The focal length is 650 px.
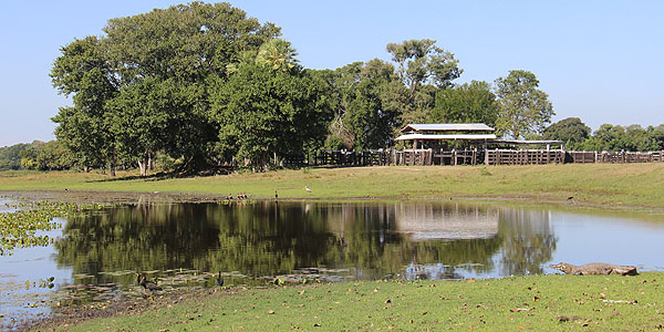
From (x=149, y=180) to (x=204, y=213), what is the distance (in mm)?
37296

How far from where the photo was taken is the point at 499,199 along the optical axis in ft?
150

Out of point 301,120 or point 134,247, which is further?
point 301,120

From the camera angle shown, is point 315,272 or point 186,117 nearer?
point 315,272

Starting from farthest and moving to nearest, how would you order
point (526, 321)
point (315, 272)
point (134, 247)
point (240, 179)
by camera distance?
point (240, 179) > point (134, 247) > point (315, 272) > point (526, 321)

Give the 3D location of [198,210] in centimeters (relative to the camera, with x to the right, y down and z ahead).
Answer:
(-830, 279, 4059)

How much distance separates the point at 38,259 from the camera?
2308cm

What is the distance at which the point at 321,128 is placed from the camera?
76500 mm

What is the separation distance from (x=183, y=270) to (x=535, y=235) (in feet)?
50.3

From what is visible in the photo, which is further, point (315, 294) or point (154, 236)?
point (154, 236)

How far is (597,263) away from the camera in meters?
17.6

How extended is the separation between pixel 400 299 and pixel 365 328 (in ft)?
8.94

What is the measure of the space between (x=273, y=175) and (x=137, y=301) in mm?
50740

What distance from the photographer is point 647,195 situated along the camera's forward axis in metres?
41.5

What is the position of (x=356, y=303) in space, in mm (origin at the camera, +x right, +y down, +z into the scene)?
(547, 3027, 14328)

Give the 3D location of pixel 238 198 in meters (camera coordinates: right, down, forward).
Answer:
(-7.04, 2.46, 49.12)

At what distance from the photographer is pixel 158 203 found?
46969mm

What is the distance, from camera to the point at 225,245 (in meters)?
26.0

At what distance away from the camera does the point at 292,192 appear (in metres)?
53.2

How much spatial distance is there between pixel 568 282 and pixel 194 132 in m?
66.2

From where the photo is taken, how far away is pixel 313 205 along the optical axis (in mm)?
43781

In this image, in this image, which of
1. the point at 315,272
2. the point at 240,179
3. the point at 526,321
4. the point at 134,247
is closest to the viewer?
the point at 526,321

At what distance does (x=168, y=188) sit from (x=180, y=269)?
42745mm
